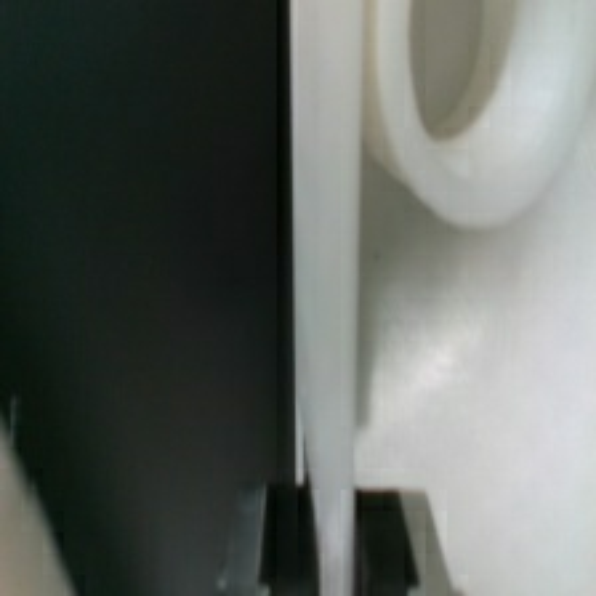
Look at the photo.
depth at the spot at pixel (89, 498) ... 12.2cm
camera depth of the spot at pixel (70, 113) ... 10.3cm
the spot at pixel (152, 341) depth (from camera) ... 11.5cm
